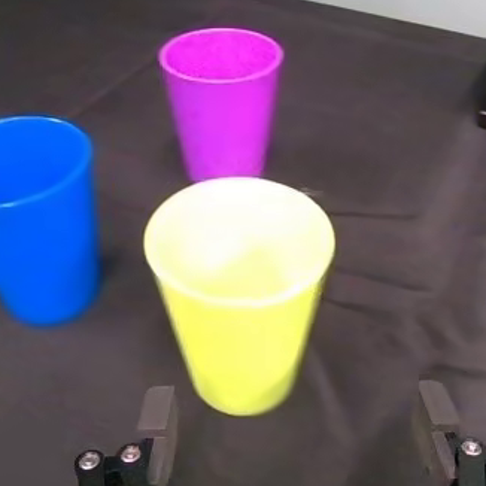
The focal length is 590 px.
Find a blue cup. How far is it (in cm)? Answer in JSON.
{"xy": [11, 181], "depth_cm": 27.3}
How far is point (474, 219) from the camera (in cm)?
33.4
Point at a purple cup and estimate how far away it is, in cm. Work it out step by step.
Location: (224, 66)
Endpoints: (172, 107), (275, 99)
Size in pixels = sqrt((275 - 172)^2 + (107 - 99)^2) = 103 px
Real size ≈ 5.5 cm
Depth = focal length * real size / size in pixels = 590 * 5.5 / 103 = 31.5 cm
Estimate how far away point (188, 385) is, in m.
0.25
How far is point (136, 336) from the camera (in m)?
0.27
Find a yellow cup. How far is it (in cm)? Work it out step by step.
Location: (240, 248)
Endpoints: (195, 386), (258, 179)
Size in pixels = sqrt((258 - 195)^2 + (386 - 179)^2) = 216 px
Real size ≈ 8.8 cm
Depth = focal length * real size / size in pixels = 590 * 8.8 / 216 = 24.0 cm
